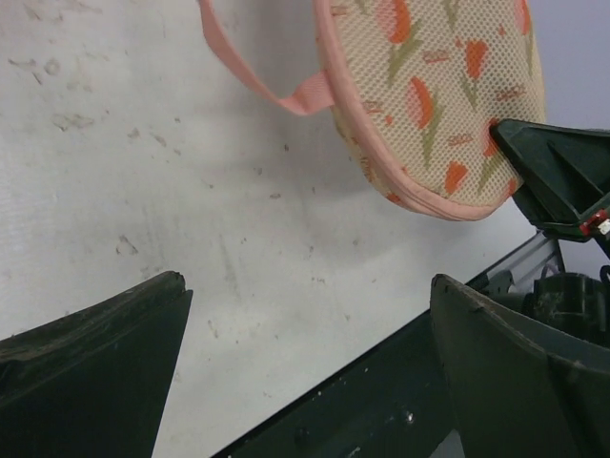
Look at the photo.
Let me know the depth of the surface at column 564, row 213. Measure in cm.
Roughly 26.1 centimeters.
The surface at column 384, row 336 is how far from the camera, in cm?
Its depth is about 39.3 centimeters.
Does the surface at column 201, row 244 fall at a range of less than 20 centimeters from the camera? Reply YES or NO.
NO
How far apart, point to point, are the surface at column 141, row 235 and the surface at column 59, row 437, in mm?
195 millimeters or so.
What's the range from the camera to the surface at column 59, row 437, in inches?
3.1 inches, roughly.
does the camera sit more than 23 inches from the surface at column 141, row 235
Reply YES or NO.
NO
